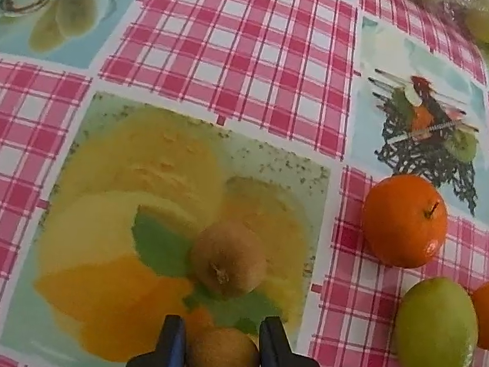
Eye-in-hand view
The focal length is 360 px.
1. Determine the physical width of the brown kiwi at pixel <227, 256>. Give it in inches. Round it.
approx. 1 in
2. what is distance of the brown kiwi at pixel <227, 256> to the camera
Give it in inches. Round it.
approx. 5 in
